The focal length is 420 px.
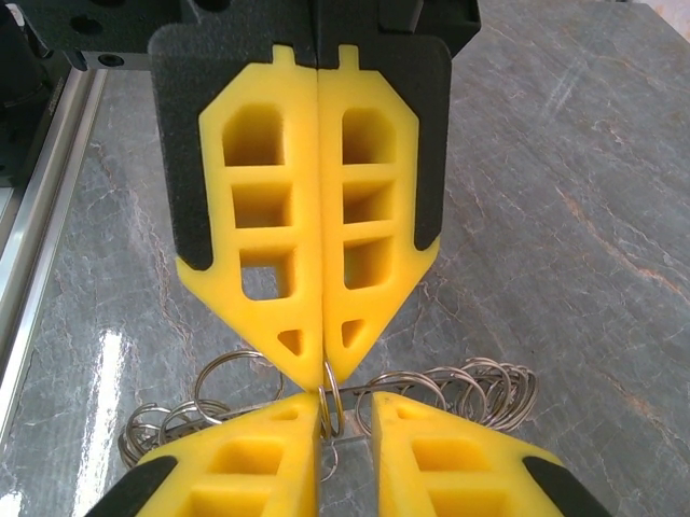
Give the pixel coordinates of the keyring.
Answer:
[474,382]

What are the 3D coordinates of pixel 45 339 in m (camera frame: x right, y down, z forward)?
(-0.176, 0.049, 0.243)

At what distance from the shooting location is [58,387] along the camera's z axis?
0.751ft

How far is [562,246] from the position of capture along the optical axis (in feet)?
1.08

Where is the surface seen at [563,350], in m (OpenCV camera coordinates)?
(0.142, 0.063, 0.277)

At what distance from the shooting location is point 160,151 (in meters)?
0.34

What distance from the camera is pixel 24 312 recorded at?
251 millimetres

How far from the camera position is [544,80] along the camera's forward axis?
0.47 meters

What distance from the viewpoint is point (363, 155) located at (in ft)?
0.30

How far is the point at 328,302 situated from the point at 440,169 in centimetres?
3.6

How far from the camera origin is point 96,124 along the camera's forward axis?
34.6 cm

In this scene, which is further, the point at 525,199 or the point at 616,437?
the point at 525,199

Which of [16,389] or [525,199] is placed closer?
[16,389]

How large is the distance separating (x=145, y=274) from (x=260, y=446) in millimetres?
236

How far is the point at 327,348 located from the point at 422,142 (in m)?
0.05

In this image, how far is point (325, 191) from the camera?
7.9cm

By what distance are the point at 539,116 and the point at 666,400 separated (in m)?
0.28

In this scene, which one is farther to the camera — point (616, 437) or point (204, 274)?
point (616, 437)
